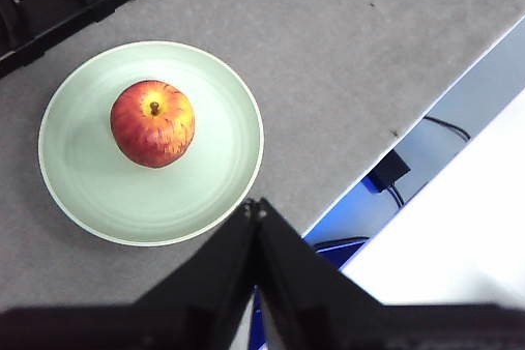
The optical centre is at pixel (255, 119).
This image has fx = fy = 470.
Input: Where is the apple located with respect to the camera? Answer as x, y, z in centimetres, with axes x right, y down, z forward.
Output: (-8.7, -0.3, 39.4)
